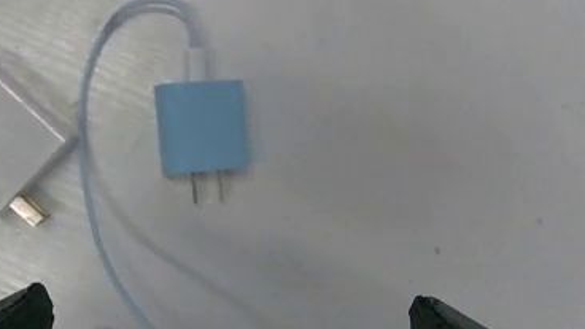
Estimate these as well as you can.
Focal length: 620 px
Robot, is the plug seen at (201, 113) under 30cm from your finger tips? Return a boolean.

True

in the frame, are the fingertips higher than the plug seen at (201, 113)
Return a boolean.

False

